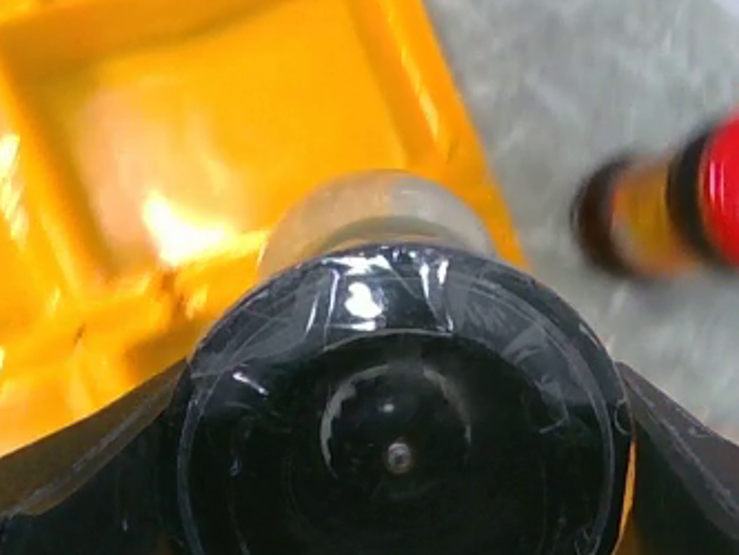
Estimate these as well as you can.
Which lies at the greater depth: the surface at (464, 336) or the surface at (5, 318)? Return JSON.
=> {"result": "surface at (5, 318)"}
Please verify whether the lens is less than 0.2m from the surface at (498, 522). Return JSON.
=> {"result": true}
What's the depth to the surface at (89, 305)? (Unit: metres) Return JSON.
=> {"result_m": 0.314}
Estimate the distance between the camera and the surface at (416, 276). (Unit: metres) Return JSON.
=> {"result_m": 0.109}
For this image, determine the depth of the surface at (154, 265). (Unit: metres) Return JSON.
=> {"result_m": 0.390}
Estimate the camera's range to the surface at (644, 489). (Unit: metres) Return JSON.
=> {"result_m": 0.108}
